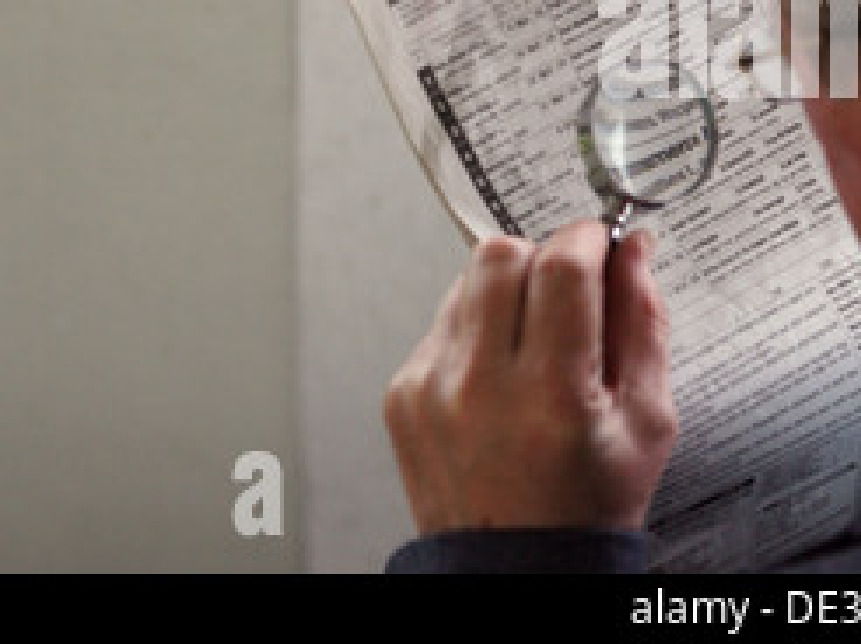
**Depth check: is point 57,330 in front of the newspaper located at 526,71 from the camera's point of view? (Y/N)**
N.

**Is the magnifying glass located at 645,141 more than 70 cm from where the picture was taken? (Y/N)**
Y.

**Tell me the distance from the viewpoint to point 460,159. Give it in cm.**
~104.0 cm.

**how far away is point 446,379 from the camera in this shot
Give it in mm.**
~986 mm.

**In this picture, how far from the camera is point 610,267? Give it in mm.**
~1008 mm.

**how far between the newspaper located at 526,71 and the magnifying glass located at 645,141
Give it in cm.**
~5.1 cm.

